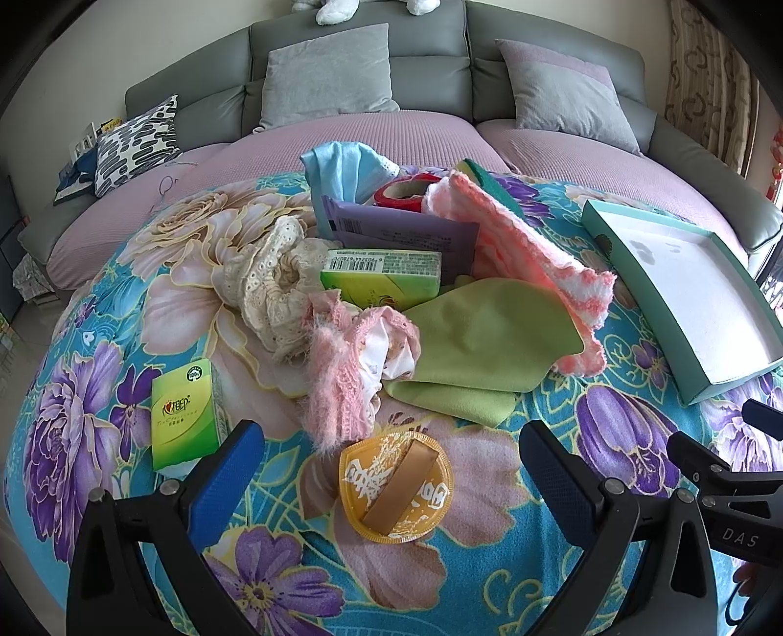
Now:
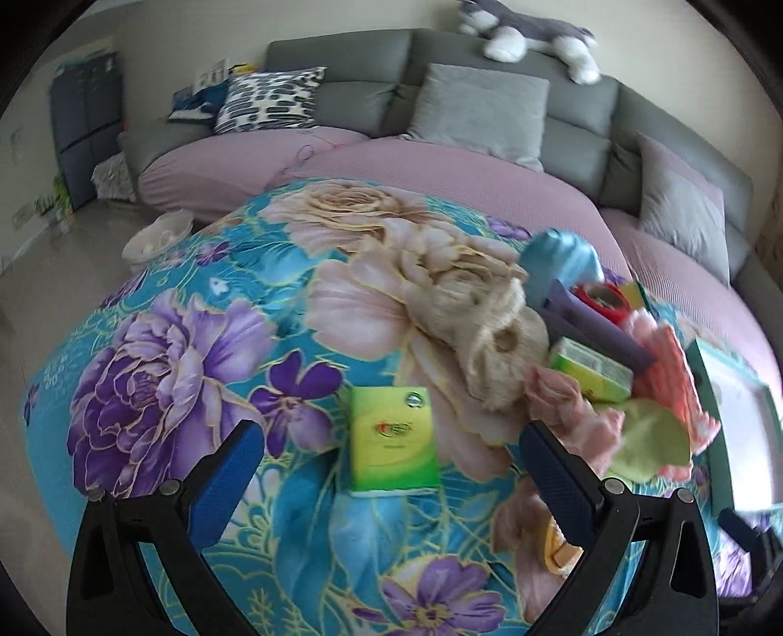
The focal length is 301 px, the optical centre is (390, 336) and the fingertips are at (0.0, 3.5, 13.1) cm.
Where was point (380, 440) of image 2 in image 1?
[166, 419]
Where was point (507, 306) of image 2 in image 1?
[268, 247]
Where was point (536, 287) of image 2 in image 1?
[320, 215]
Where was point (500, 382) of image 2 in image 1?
[280, 326]
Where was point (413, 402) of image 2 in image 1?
[194, 376]
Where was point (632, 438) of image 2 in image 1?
[479, 336]
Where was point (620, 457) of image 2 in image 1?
[467, 365]
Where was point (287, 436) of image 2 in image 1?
[131, 440]
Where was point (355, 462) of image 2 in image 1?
[153, 445]
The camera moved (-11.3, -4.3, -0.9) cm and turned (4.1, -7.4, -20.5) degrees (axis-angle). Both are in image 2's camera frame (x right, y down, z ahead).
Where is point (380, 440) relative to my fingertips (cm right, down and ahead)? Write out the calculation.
Match in image 1: (166, 419)
Lens distortion: too large to triangulate
Depth by eye ≈ 15.3 cm
Right of the camera ≈ -0.5 cm
Down from the camera ≈ 5.5 cm
From the fingertips = (right, down, depth) - fingertips = (-0.5, 5.5, 15.3) - (0.0, 3.5, 13.1) = (-0.5, 2.0, 2.2) cm
Would closing now pinch that exact spot? no
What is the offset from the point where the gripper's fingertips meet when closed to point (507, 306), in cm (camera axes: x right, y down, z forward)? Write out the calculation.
Match in image 1: (268, 247)
Lens distortion: too large to triangulate
Depth by eye ≈ 19.6 cm
Right of the camera ≈ 8.1 cm
Down from the camera ≈ -2.1 cm
From the fingertips = (right, down, depth) - fingertips = (8.1, -2.1, 19.6) - (0.0, 3.5, 13.1) = (8.1, -5.6, 6.5) cm
Would closing now pinch that exact spot? no
